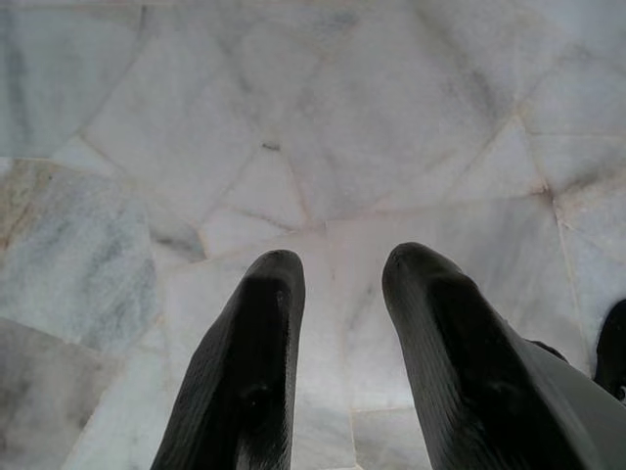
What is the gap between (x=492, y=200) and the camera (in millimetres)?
663

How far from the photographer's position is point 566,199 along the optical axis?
0.643 metres

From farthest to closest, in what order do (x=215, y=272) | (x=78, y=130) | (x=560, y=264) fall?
(x=78, y=130)
(x=215, y=272)
(x=560, y=264)

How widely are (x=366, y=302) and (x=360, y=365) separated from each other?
0.109 metres

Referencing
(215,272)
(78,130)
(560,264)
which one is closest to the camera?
(560,264)

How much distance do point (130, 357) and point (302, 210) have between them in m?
0.439

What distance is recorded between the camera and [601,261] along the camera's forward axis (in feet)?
2.057

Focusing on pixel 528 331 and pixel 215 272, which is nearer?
pixel 528 331

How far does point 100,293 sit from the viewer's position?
30.83 inches

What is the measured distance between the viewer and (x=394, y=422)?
2.187 ft

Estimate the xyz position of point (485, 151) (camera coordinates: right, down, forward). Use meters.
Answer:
(0.286, -0.141, 0.671)

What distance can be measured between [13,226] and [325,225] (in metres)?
0.667

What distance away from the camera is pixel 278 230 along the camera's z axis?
0.725 meters

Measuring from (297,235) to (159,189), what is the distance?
29.2 centimetres

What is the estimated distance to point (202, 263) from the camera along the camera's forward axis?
0.747 meters

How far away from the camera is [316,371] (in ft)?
2.279

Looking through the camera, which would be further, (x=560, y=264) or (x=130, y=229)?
(x=130, y=229)

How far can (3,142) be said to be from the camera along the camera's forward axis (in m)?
0.867

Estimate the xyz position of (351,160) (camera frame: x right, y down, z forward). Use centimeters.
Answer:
(6.3, -13.2, 70.8)

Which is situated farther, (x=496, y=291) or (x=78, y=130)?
(x=78, y=130)

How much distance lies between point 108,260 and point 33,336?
0.751 ft

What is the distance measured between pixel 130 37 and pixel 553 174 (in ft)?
2.846

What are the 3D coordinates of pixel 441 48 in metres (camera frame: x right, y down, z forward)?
(0.220, -0.327, 0.696)
